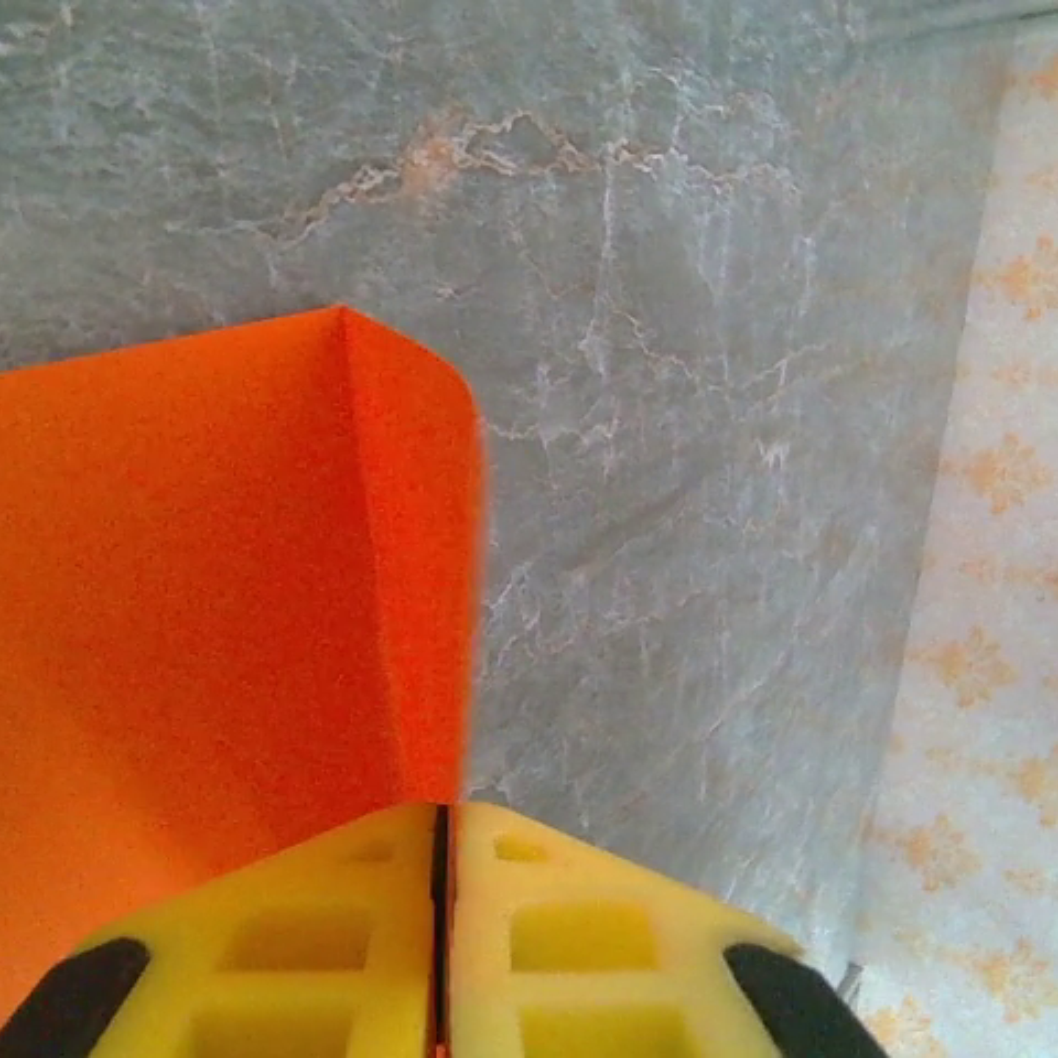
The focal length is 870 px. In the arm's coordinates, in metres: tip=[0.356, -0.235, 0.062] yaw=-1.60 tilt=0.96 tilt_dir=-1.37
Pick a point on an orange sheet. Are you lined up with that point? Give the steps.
Orange sheet: at (113, 622)
Spot straight below the gripper: (200, 741)
Offset right in the picture: about -0.010 m
Offset up in the picture: about 0.021 m
Picture right, in the arm's axes = (cos(yaw), sin(yaw)) = (cos(-1.60), sin(-1.60)) = (-0.029, -1.000)
Picture up, in the arm's axes = (-sin(yaw), cos(yaw)) = (1.000, -0.029)
Move = offset right * picture right + offset up * picture up = -0.010 * (-0.029, -1.000) + 0.021 * (1.000, -0.029) = (0.021, 0.009) m
New position = tip + move = (0.356, -0.235) + (0.021, 0.009) = (0.377, -0.226) m
Distance to move = sqrt(0.021^2 + 0.009^2) = 0.023 m
Lined up (within 0.02 m)? 0.023 >= 0.02, so no
